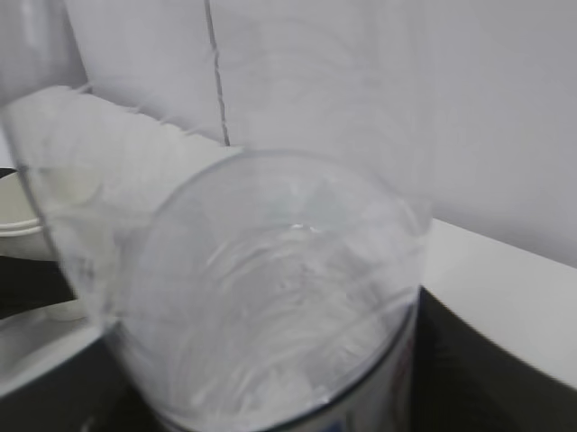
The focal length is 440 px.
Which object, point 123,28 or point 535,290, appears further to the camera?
point 123,28

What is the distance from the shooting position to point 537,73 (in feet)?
0.95

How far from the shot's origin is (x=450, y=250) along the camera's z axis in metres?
0.34

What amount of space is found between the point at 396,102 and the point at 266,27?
5.75 inches

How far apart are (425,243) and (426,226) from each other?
0.072ft

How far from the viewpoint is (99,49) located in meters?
0.64

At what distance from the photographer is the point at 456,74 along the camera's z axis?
32.2 cm

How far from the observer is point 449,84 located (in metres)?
0.33

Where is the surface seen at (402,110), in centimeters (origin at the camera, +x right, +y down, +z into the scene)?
(9.2, -7.4, 36.5)

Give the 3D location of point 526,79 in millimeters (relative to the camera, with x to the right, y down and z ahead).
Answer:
(156, -79, 294)

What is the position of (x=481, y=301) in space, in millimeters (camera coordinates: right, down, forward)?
(128, 69, 299)

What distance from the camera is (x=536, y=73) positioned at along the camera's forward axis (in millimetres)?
289

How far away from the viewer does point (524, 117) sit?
1.008ft

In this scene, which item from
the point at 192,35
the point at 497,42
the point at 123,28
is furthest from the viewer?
the point at 123,28

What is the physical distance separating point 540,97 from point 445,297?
14.7 cm

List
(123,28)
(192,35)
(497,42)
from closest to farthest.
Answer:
1. (497,42)
2. (192,35)
3. (123,28)

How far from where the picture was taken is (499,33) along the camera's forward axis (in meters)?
0.29

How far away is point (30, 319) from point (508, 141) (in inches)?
14.35

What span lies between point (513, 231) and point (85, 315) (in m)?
0.33

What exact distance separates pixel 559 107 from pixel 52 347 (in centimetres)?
36.6

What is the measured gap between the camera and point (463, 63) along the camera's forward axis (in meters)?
0.32

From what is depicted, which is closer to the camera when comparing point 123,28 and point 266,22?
point 266,22
